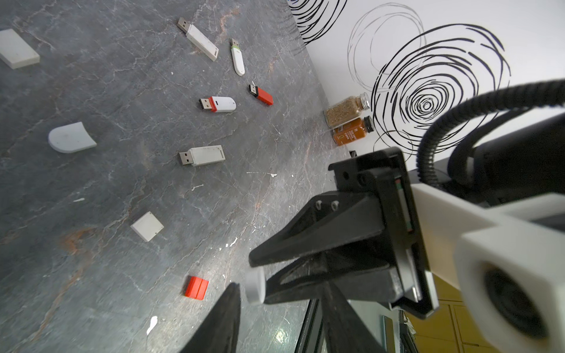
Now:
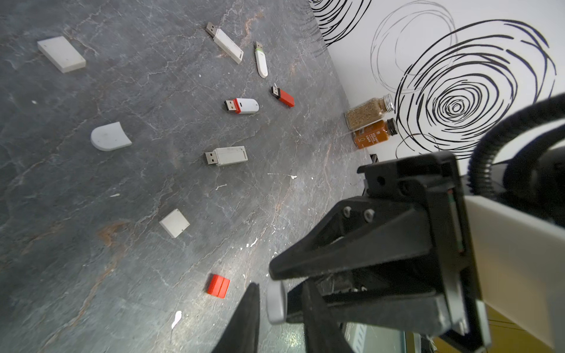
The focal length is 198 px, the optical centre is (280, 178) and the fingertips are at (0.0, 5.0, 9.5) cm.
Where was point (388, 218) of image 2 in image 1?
[348, 206]
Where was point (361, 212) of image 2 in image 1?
[329, 204]
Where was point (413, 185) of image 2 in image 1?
[368, 176]
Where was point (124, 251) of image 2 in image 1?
[91, 259]
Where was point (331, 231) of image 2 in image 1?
[304, 223]
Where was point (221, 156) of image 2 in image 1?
[196, 155]
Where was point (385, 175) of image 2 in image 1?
[348, 170]
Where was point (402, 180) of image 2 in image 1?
[360, 173]
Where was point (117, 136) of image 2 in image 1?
[80, 137]
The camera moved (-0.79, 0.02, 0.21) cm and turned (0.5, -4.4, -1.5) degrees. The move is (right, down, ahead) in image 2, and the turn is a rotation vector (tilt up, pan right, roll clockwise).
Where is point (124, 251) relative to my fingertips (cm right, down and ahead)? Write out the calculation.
In image 1: (91, 259)
Lens distortion: small
With the camera's turn undone = (91, 259) rotated by (-0.5, 4.4, 1.5) degrees = (116, 251)
Shift in x = 116 - 124 = -8 px, too small to triangulate
Depth ~ 14.7 cm
Right of the camera ~ -11.6 cm
Down from the camera ~ 5.1 cm
Offset = (right, down, depth) - fingertips = (-11.6, 5.1, 14.7) - (0.0, 5.0, 9.5) = (-11.6, 0.1, 5.2) cm
Between the fingers? no
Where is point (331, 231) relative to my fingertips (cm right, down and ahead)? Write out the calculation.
In image 1: (304, 223)
Lens distortion: small
With the camera's turn undone = (304, 223) rotated by (-0.5, 4.4, 1.5) degrees = (318, 226)
Shift in x = 318 - 331 = -13 px
Pixels from centre = 318 - 280 = 38 px
Depth = (focal length * move right - pixels from centre * move ahead) / shift = (198 * (-0.79) - 38 * 0.21) / (-13) = (-156.42 - 7.98) / (-13) = -164.4 / (-13) = 12.6 cm
Right of the camera ~ 3.2 cm
Down from the camera ~ 3.2 cm
Offset = (right, down, depth) - fingertips = (3.2, 3.2, 12.6) - (0.0, 5.0, 9.5) = (3.2, -1.8, 3.1) cm
Between the fingers? no
